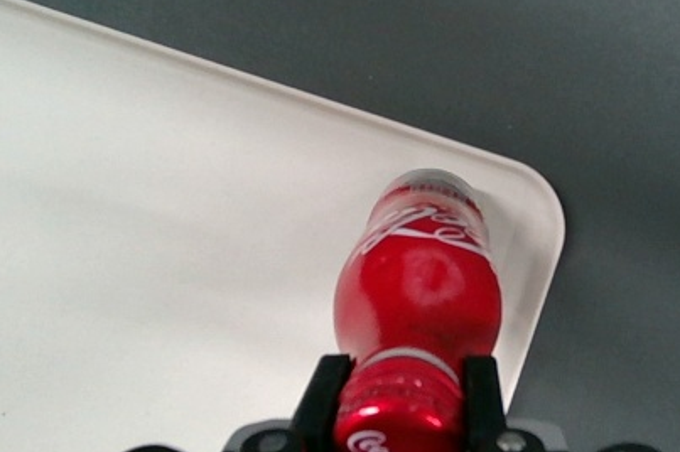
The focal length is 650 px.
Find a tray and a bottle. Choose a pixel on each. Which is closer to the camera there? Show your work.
Tray: at (95, 270), depth ≈ 33.7 cm
Bottle: at (415, 287), depth ≈ 16.9 cm
Depths: 16.9 < 33.7
Answer: bottle
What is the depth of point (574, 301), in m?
0.34
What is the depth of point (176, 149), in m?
0.34
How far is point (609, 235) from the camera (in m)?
0.34
